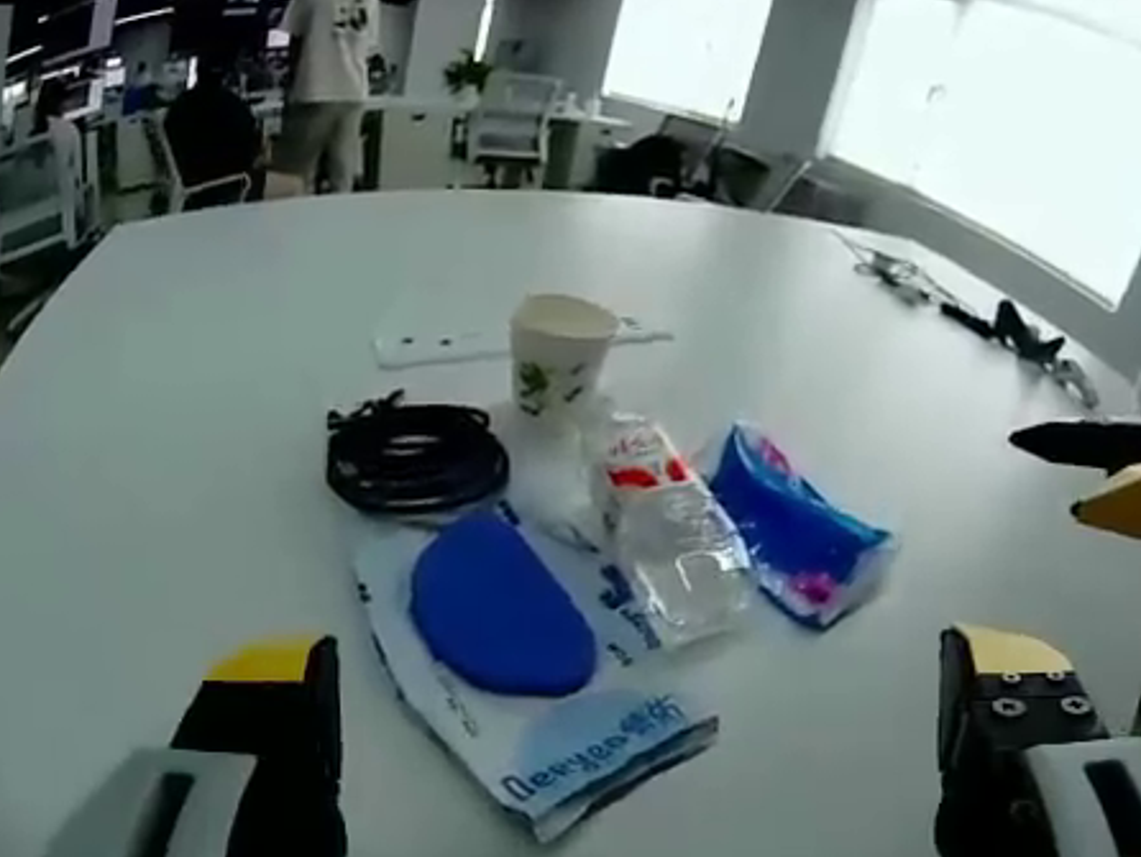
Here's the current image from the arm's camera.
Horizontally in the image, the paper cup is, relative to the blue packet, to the left.
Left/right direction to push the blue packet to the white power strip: left.
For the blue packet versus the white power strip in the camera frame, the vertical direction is down.
